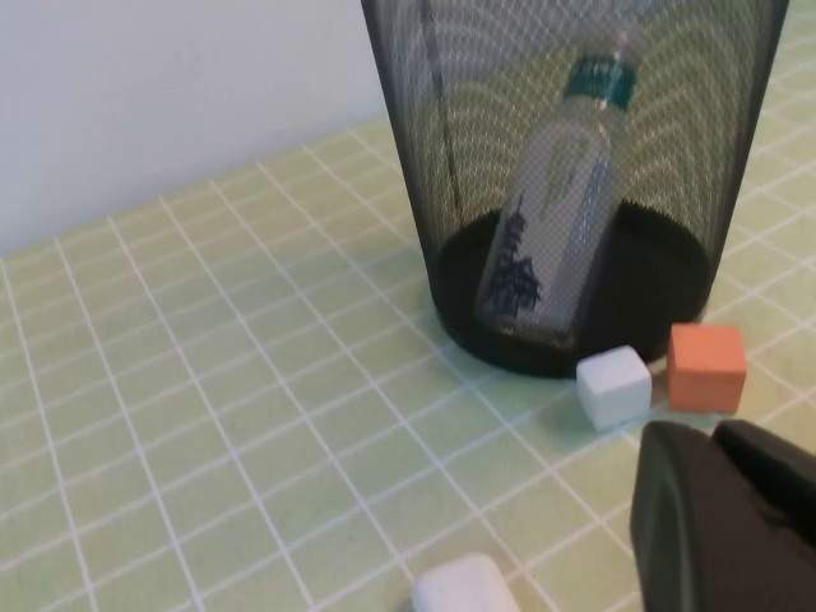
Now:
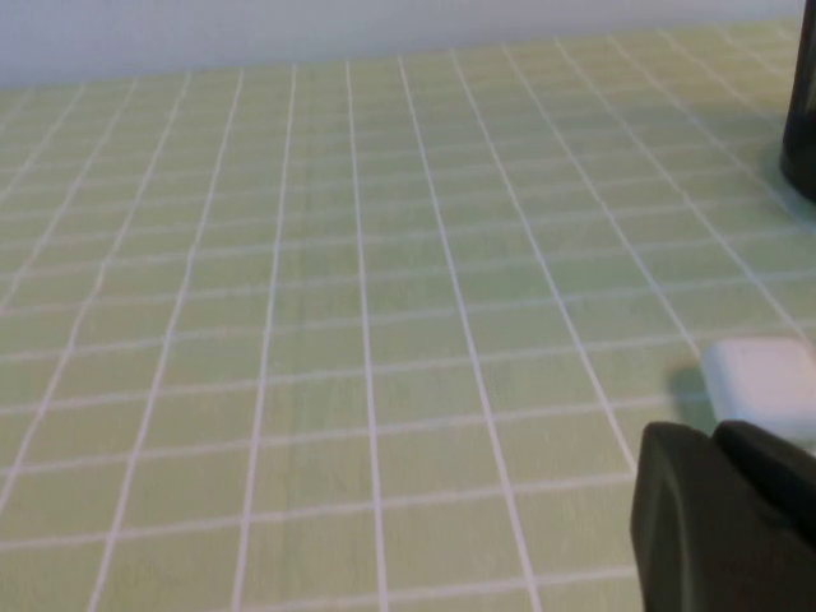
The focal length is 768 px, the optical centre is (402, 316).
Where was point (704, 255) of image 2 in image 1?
[395, 447]
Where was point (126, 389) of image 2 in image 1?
out of view
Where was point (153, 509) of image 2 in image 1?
out of view
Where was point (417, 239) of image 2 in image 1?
[133, 514]
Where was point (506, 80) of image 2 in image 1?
[176, 253]
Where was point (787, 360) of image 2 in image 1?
[476, 587]
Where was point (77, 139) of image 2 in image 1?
out of view
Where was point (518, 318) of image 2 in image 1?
[252, 591]
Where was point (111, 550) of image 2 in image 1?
out of view
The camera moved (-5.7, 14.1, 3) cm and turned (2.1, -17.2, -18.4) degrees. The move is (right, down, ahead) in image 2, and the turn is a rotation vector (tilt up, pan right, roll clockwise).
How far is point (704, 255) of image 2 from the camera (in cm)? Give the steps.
Match in image 1: (395, 447)
Lens distortion: small
Corrected for the turn = (395, 447) rotated by (-2.1, 17.2, 18.4) degrees = (580, 510)
Disparity in y = 510 - 255 = 255 px
Pixels from centre = 510 - 316 = 194 px
Depth = (focal length * move down - pixels from centre * move ahead) / disparity = (768 * 14.1 - 194 * 3) / 255 = (10828.8 - 582) / 255 = 10246.8 / 255 = 40.2 cm
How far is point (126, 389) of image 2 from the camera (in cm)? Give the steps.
Match in image 1: out of view, so can't triangulate
Depth: about 34.8 cm
